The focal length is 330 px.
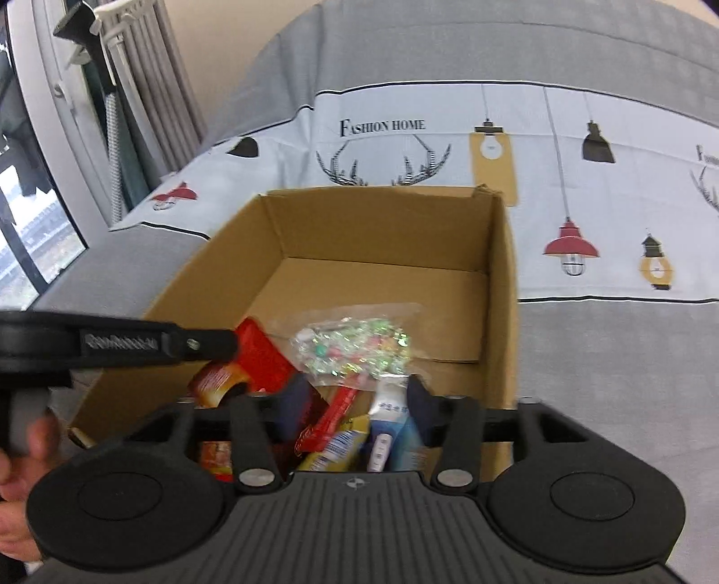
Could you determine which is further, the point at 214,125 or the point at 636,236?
the point at 214,125

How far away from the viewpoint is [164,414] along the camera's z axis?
7.8 centimetres

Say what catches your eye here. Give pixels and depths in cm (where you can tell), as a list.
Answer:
- grey sofa seat (607, 369): 26.8 cm
- red packet (263, 360)

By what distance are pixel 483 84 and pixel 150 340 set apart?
0.51 m

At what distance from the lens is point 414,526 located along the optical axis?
1.77 inches

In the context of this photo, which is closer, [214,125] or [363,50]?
[363,50]

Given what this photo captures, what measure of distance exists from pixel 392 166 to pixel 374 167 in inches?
0.98

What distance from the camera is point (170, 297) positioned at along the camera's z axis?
0.923 feet

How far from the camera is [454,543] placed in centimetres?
4.1

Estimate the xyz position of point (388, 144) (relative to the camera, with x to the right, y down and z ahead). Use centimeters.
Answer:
(4.1, -22.6, 43.9)

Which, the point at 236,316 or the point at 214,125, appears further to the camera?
the point at 214,125

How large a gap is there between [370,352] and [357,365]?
0.02 m

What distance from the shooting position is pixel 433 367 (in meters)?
0.29

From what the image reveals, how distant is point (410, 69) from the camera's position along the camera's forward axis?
0.42 m

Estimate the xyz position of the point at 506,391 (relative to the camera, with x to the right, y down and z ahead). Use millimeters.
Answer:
(73, 44, 151)

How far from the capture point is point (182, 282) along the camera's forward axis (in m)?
0.29

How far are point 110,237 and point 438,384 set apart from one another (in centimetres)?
40.6

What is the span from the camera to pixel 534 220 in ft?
1.26
